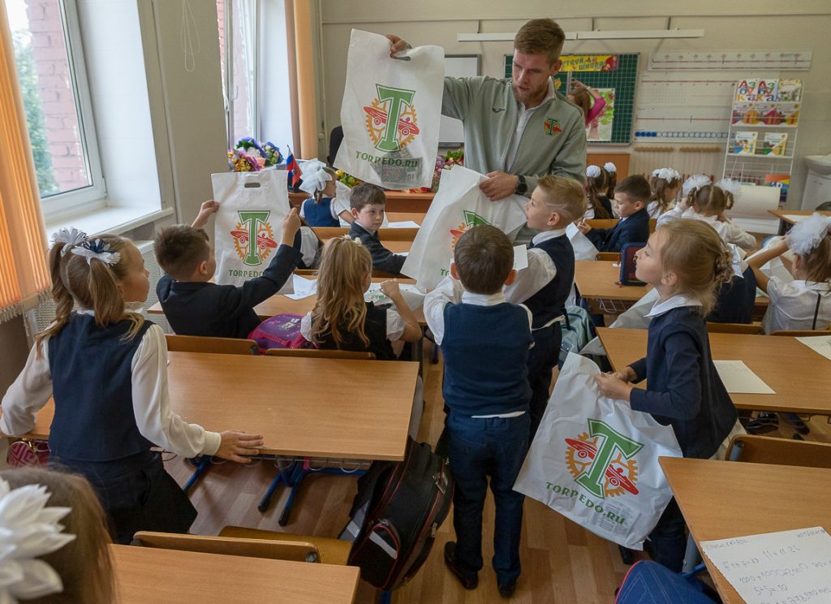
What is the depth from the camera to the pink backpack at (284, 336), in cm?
225.6
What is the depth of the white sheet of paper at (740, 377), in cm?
194.4
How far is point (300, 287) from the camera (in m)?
2.818
